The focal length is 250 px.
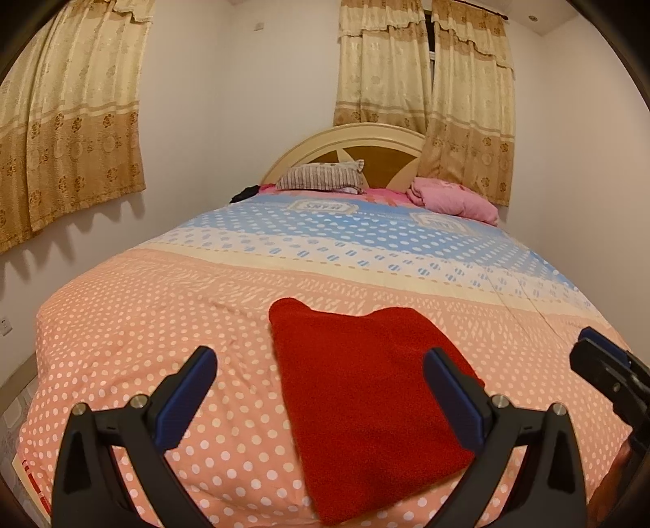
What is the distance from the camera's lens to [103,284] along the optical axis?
413 mm

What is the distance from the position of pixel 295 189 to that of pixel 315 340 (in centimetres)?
153.3

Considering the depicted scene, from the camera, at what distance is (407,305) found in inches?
16.98

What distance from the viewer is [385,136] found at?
5.310ft

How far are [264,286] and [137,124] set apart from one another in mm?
1536

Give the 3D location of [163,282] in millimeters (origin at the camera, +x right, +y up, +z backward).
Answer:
(-324, -11, -449)

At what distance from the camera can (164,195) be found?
1.537 metres

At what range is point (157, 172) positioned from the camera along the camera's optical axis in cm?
140.4

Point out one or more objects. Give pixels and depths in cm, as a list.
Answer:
- red fleece garment [366, 406]: 20.2 cm
- headboard [366, 142]: 167.9 cm
- polka-dot bedspread [163, 325]: 33.4 cm
- striped pillow [321, 177]: 161.2 cm

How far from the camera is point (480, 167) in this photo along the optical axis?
1485 mm

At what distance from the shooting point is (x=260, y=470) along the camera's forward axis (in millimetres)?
173

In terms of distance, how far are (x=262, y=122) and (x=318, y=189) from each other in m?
0.915

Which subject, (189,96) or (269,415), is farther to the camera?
(189,96)

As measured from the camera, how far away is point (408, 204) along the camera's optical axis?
1360 millimetres

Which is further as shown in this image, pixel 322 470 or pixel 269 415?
pixel 269 415

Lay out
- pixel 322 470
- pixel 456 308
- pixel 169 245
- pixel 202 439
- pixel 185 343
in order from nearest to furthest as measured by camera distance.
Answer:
pixel 322 470 < pixel 202 439 < pixel 185 343 < pixel 456 308 < pixel 169 245

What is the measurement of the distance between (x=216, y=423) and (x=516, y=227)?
2397mm

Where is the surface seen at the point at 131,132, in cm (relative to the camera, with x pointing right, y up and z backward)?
(-115.2, 89.3, -100.9)
